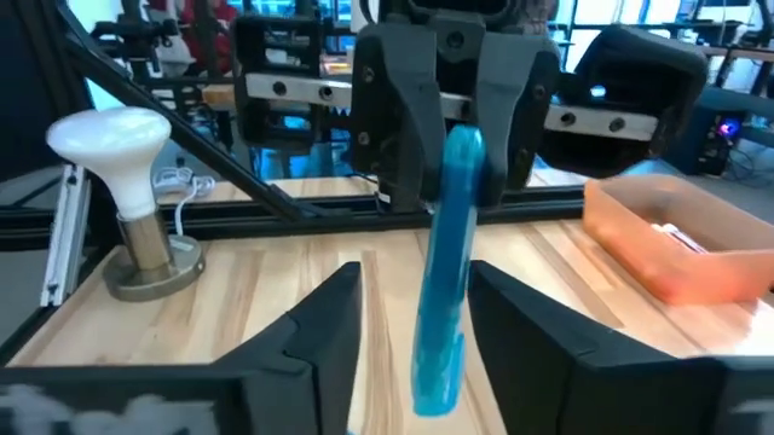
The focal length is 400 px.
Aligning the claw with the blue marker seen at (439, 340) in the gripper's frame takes 4mm to the right and 11mm down.
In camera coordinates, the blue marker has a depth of 103mm.
